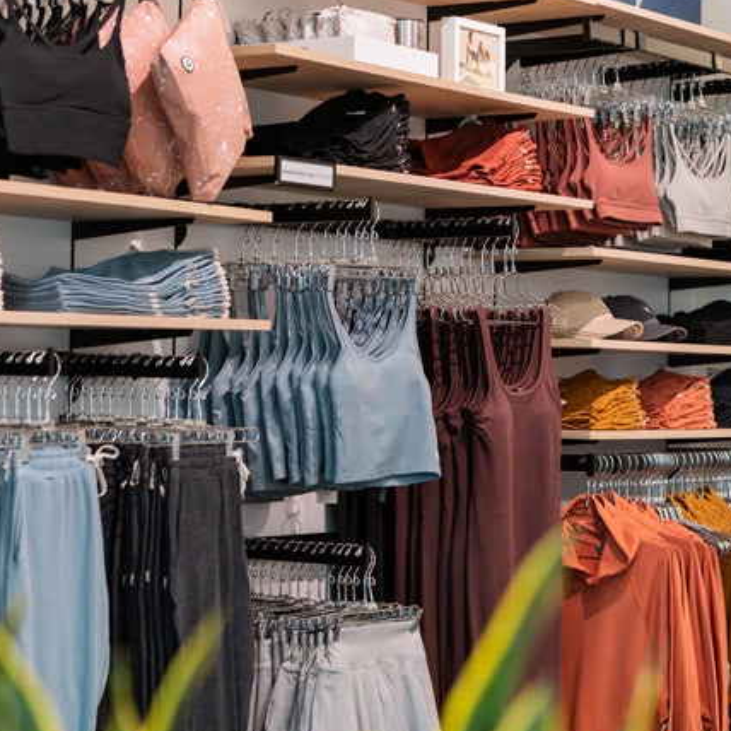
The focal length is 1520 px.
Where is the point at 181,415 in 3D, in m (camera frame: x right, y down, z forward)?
(-0.46, 0.13, 3.82)

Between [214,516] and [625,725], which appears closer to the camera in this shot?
[625,725]

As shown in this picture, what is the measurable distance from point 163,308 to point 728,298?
327cm

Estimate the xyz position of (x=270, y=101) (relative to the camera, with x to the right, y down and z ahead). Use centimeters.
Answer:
(-27, -74, 426)

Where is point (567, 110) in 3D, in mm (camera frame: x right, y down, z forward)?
(609, -769, 4572)

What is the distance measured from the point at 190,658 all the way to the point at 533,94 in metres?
4.57

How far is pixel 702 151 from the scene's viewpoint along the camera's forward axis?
5444 millimetres

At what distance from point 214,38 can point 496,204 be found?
4.61ft

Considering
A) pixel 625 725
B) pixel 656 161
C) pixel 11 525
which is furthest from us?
pixel 656 161

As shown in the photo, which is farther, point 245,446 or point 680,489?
point 680,489

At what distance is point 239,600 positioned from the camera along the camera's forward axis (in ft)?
10.9

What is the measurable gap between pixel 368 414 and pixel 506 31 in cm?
175

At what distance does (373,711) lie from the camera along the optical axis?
357 centimetres

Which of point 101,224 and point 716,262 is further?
point 716,262

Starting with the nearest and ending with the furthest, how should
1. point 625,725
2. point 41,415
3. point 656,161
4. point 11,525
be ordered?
point 625,725 < point 11,525 < point 41,415 < point 656,161

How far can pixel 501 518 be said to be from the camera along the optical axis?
4145mm

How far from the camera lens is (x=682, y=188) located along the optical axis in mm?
5227

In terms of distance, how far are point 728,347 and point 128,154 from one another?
2.84 meters

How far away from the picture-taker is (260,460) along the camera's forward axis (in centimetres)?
373

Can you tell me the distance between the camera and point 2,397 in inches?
135

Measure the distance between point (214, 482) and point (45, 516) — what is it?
1.48 feet

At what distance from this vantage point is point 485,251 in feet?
15.4

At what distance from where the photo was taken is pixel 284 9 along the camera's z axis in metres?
4.19
